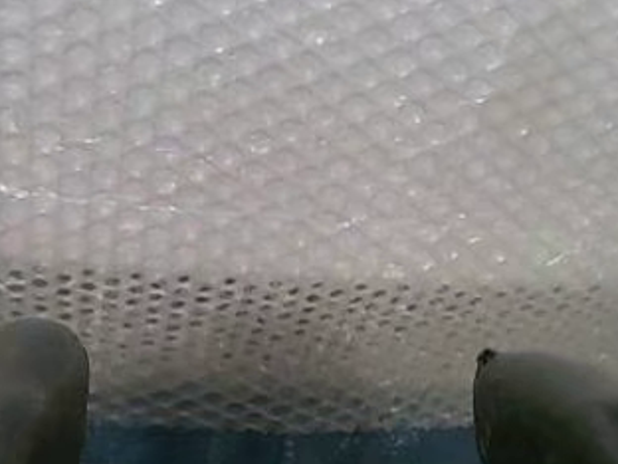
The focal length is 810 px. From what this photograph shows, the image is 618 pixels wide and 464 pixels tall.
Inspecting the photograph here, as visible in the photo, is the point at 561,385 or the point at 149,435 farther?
the point at 149,435

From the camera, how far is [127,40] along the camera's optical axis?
20.2 cm

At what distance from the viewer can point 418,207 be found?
24.6cm

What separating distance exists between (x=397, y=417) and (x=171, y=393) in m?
0.085

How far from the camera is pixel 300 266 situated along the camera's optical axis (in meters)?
0.248

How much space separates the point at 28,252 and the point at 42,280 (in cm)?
1.1

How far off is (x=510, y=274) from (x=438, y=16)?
0.303ft

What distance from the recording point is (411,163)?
0.237 metres

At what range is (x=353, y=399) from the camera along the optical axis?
287 millimetres

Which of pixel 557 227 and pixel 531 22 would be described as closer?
pixel 531 22

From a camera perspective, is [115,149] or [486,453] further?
[115,149]

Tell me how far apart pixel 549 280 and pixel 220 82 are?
13.3 cm

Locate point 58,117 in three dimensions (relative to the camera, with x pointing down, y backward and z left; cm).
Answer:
(-3.0, -20.8, 6.6)

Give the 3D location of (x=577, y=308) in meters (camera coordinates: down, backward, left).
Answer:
(0.026, -0.288, -0.092)

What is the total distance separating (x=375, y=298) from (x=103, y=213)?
0.091 m

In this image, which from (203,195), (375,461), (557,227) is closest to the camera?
(203,195)

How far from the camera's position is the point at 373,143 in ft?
0.760

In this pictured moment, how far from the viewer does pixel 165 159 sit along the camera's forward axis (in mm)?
220

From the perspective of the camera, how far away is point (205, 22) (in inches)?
8.07

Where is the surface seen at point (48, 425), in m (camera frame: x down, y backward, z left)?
(0.017, -0.070, 0.024)

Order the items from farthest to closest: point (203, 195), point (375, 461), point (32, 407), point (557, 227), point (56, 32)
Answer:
point (375, 461)
point (557, 227)
point (203, 195)
point (56, 32)
point (32, 407)

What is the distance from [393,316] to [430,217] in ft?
0.123

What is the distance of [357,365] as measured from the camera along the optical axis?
0.908ft
